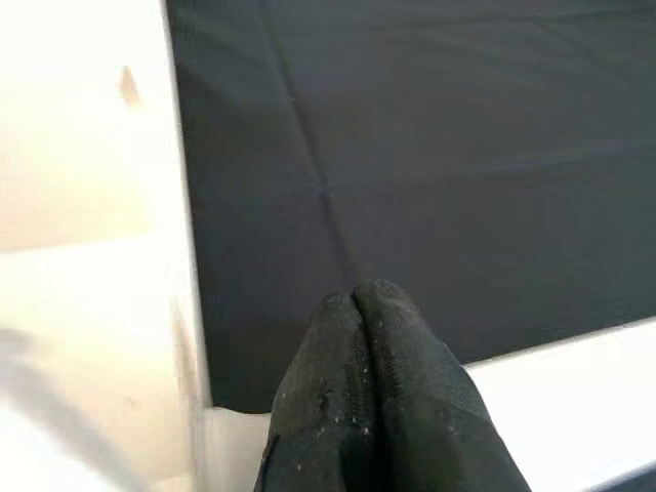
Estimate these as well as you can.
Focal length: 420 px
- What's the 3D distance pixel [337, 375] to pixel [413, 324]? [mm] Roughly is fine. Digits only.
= 18
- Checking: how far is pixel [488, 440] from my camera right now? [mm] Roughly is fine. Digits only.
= 58
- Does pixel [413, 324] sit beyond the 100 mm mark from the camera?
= No.
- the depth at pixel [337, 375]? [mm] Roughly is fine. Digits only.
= 65
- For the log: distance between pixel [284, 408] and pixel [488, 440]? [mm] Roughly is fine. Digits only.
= 31
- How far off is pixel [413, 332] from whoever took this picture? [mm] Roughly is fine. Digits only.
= 73
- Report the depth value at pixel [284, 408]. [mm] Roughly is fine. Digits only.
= 66
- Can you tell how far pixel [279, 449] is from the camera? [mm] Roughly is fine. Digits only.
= 61
